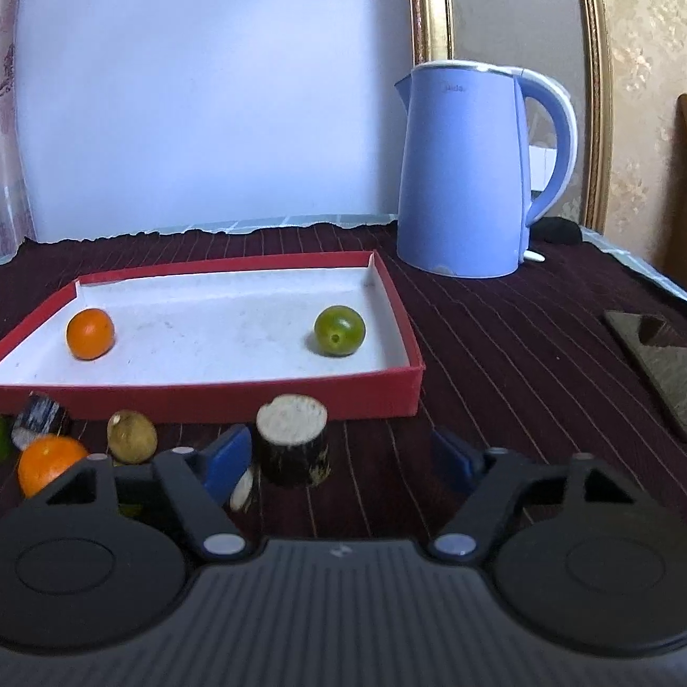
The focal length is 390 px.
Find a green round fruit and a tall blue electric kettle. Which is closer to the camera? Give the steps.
Green round fruit: at (340, 327), depth ≈ 25.3 cm
Tall blue electric kettle: at (466, 213), depth ≈ 37.3 cm
Depths: 25.3 < 37.3
Answer: green round fruit
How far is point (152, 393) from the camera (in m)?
0.19
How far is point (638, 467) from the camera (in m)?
0.16
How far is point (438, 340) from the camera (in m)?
0.28
